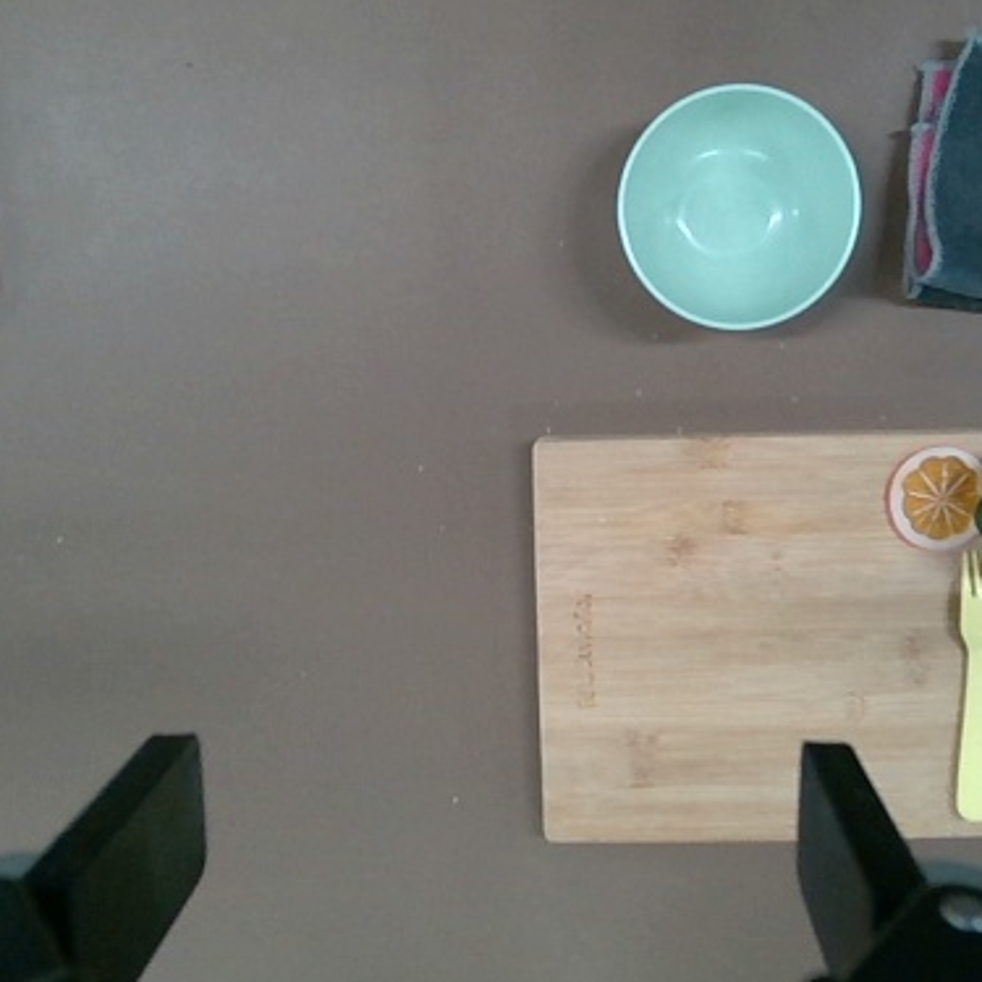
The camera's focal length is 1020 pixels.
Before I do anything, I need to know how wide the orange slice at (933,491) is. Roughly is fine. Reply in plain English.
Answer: About 2 in.
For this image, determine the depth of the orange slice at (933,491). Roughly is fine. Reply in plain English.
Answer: The depth is 22 in.
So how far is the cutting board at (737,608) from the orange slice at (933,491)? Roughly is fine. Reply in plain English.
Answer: Looks like 5 in.
